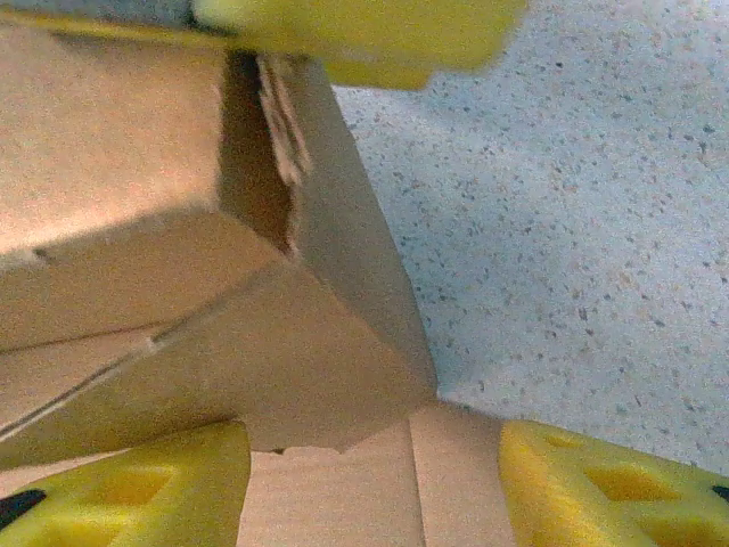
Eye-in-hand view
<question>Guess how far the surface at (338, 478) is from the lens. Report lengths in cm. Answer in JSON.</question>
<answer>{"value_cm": 18}</answer>
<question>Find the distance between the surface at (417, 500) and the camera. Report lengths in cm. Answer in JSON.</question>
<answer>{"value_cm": 17}</answer>
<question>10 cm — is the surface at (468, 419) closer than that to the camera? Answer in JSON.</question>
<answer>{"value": false}</answer>
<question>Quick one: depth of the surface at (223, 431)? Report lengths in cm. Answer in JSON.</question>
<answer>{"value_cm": 8}</answer>
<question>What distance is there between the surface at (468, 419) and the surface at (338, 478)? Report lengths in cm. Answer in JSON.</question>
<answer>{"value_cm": 6}</answer>
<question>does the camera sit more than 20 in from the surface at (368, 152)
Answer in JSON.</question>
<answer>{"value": false}</answer>
